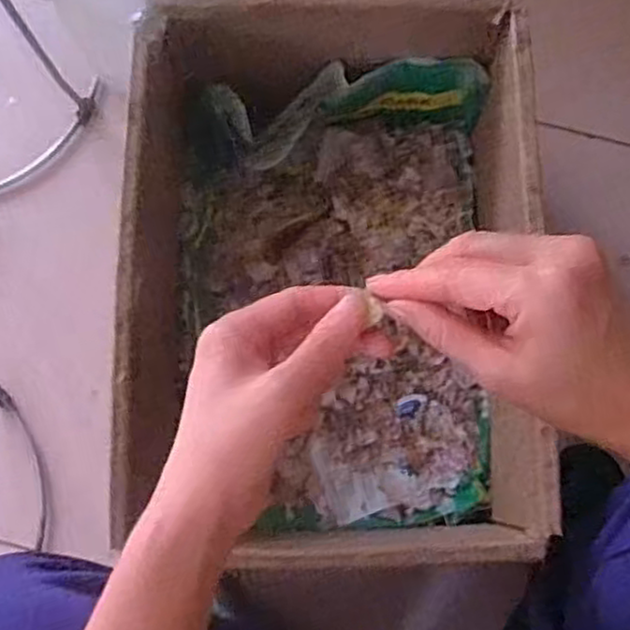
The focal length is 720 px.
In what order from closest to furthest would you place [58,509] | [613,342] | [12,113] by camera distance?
[613,342], [58,509], [12,113]

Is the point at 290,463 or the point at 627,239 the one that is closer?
the point at 290,463

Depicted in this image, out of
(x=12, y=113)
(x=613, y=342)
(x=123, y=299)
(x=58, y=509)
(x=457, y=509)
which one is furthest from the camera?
(x=12, y=113)

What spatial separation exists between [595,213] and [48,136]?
0.643 meters

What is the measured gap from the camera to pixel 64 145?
0.854 metres

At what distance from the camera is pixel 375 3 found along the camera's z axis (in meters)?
0.630

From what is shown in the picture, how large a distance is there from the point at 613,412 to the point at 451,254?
0.304ft

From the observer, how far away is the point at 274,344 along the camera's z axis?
33.5 centimetres

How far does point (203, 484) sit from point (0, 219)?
2.081ft

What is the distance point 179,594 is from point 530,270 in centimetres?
19.0

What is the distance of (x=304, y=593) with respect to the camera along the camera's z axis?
71.6 cm

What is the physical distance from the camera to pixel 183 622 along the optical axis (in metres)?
0.292

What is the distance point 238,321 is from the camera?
0.329 m

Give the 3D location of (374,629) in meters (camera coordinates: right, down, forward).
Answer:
(0.062, 0.324, 0.725)

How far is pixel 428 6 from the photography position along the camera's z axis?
0.635m

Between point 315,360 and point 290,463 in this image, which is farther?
point 290,463

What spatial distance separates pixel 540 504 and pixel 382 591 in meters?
0.266

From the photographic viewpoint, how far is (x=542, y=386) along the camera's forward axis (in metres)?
0.288

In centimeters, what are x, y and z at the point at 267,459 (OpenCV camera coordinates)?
(-2.0, 6.2, 30.7)

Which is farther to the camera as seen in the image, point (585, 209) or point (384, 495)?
point (585, 209)

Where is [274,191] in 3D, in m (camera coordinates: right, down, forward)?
(-0.044, -0.136, 0.803)

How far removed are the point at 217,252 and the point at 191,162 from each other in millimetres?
97

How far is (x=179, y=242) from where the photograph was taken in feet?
2.435
